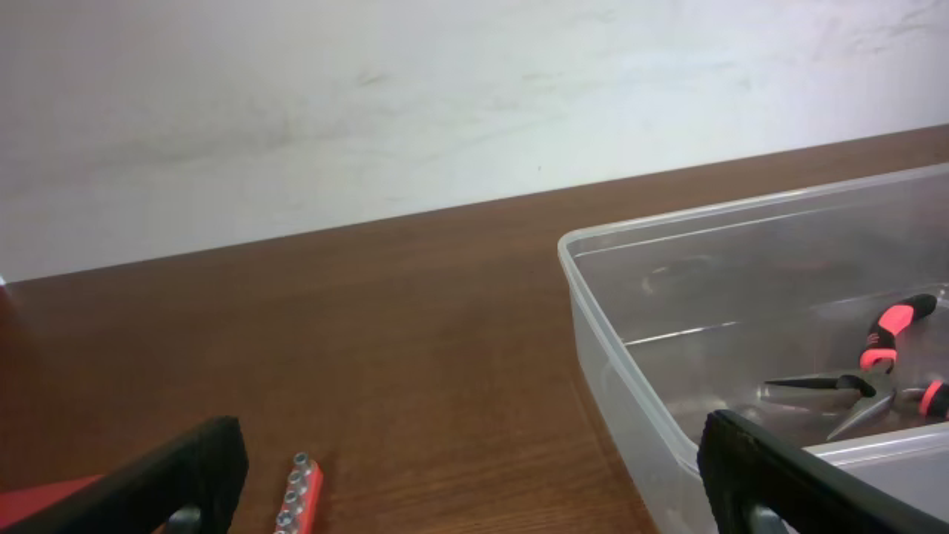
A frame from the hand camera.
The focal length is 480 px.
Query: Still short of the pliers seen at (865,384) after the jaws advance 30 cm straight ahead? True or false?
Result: False
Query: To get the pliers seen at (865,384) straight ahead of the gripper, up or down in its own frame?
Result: In gripper coordinates, pointing straight at the pliers seen at (865,384) requires the gripper to move down.
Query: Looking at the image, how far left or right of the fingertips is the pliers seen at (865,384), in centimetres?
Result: To be in line with the pliers seen at (865,384), the fingertips should slide 23.1 cm right.
